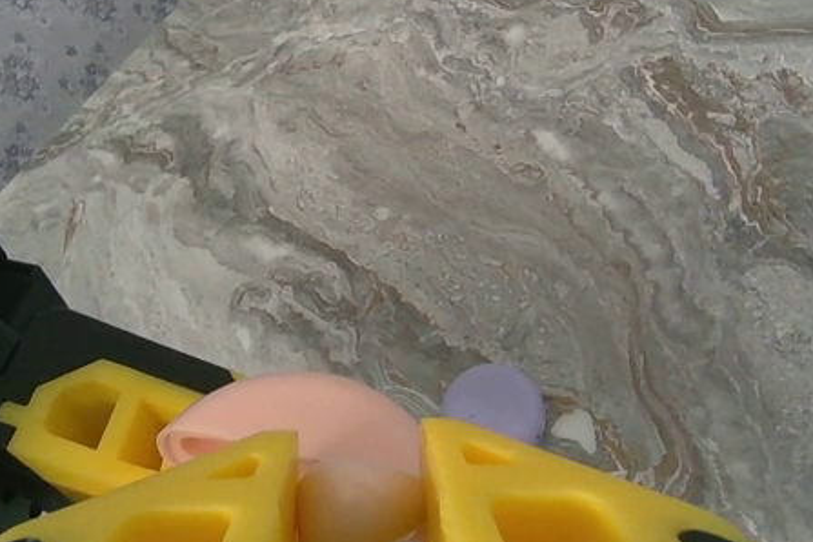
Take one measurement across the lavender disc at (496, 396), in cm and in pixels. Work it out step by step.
Actual size ~ 4.6 cm
Opposite edges: (451, 382), (545, 413)
Size in the image = sqrt((545 - 451)**2 + (413 - 382)**2) = 99 px
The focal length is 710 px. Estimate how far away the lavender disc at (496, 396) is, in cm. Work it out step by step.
Distance = focal length * actual size / size in the image = 710 * 4.6 / 99 = 33.0 cm
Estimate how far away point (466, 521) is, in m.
0.066
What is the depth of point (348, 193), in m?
0.479
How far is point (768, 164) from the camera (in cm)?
38.2
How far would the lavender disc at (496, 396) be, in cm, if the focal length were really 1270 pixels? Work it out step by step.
Distance = focal length * actual size / size in the image = 1270 * 4.6 / 99 = 59.0 cm
